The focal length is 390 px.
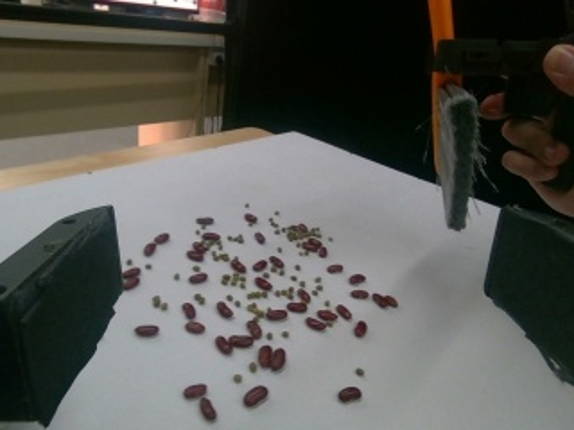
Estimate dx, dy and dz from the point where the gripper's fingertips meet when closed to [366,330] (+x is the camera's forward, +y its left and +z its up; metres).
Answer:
(0.177, -0.055, -0.083)

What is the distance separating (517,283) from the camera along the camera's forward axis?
9.0cm

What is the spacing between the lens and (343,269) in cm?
35.5

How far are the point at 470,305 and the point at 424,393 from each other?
121 millimetres

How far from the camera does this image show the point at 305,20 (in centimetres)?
120.9

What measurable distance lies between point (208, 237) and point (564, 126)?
29.6cm

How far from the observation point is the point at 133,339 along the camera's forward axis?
246 mm

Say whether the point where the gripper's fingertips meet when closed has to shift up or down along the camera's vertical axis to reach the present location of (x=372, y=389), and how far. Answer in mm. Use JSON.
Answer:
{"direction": "down", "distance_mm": 107}

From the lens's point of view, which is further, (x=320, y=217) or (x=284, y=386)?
(x=320, y=217)

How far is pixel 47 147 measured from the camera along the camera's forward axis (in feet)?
4.726

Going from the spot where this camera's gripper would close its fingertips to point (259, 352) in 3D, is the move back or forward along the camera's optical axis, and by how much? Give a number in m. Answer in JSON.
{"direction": "forward", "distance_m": 0.139}

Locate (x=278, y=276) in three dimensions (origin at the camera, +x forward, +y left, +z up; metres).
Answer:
(0.332, 0.007, -0.053)

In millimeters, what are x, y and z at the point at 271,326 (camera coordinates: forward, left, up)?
(278, 11, -80)

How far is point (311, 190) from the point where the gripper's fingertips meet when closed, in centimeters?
39.5

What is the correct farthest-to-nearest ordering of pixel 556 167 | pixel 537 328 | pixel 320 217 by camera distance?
pixel 320 217
pixel 556 167
pixel 537 328

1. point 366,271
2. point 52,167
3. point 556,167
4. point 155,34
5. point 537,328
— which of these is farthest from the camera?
point 155,34

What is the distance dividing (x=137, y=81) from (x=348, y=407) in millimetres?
1648

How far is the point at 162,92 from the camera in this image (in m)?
1.689

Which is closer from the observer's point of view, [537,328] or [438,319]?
[537,328]

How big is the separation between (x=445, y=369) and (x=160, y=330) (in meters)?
0.195

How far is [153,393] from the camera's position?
8.49 inches

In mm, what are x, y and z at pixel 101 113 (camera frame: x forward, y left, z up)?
(1537, 758, 414)

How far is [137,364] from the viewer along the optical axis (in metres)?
0.230

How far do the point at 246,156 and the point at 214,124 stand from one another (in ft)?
4.760

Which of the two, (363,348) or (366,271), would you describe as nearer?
(363,348)

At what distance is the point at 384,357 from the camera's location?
0.272m

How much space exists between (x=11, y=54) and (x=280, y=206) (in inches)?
51.34
